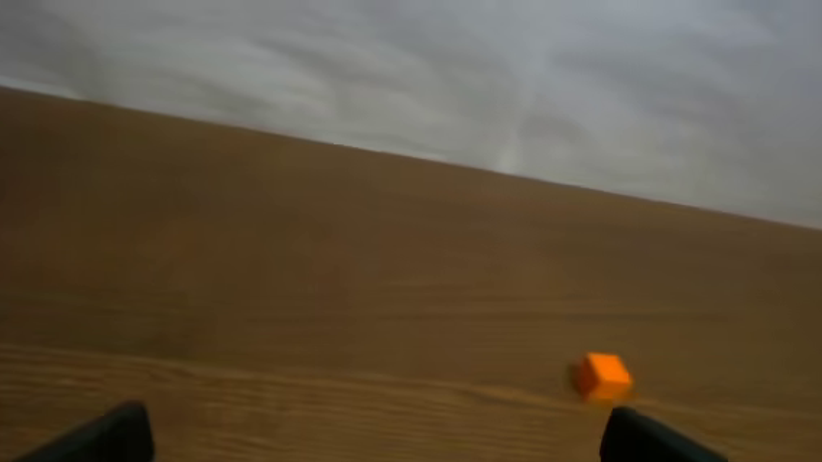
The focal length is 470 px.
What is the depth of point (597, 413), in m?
0.347
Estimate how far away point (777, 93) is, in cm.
62.0
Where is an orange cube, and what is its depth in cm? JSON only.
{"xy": [604, 380], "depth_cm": 34.5}
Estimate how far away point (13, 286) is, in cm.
33.1
